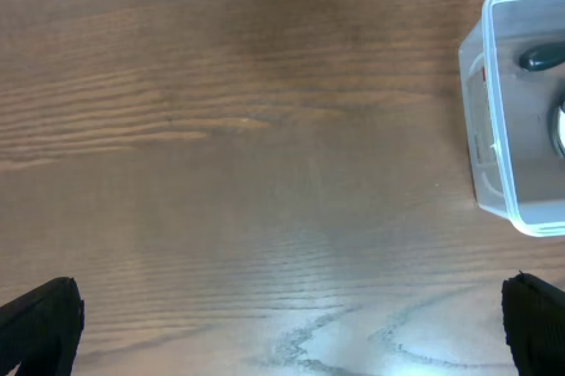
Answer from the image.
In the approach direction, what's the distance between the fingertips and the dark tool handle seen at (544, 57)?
Close to 30.3 centimetres.

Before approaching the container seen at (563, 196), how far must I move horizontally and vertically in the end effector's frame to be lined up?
Go 24.3 centimetres to the right and 13.3 centimetres down.

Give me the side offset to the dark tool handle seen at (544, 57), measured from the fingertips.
Something like 21.9 centimetres to the right.

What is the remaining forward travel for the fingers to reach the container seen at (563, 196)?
25.5 centimetres along the approach axis.

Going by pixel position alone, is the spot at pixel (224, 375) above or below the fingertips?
In the picture, the spot at pixel (224, 375) is below the fingertips.

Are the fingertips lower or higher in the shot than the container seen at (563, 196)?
The fingertips are lower in the shot.

